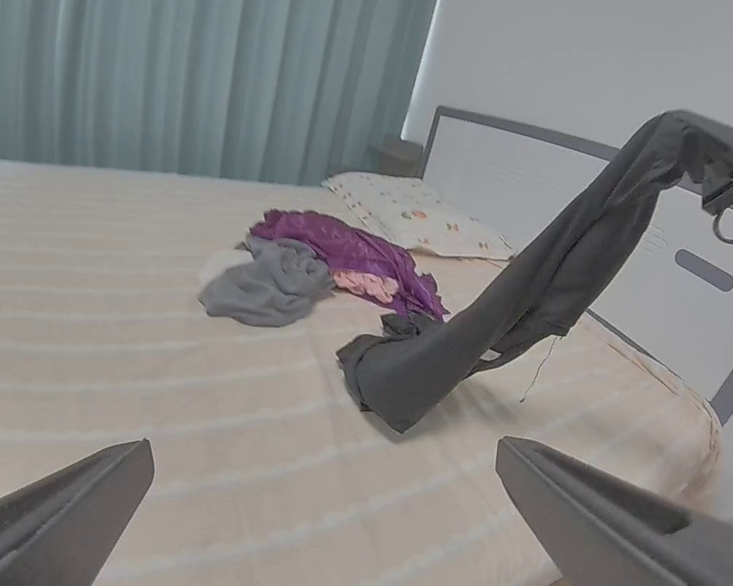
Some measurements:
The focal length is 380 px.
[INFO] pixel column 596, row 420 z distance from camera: 23.5 in
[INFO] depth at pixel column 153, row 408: 15.8 in
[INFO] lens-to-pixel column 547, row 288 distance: 13.8 in
